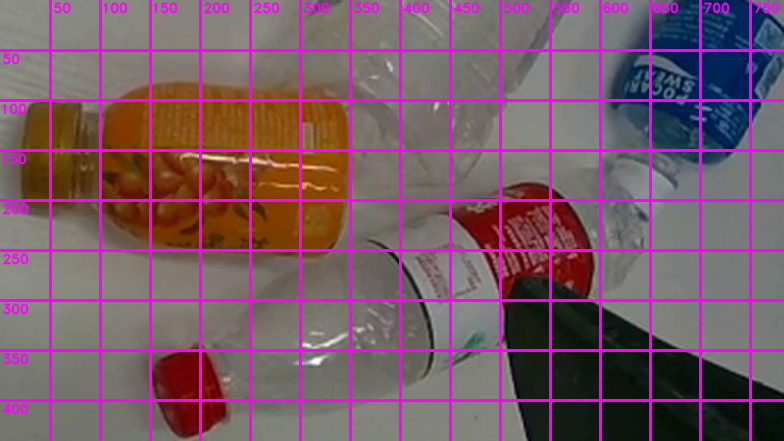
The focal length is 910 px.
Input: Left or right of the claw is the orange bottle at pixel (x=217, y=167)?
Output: Left
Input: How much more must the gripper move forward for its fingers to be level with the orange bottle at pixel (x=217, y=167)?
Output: Approx. 12.2 centimeters
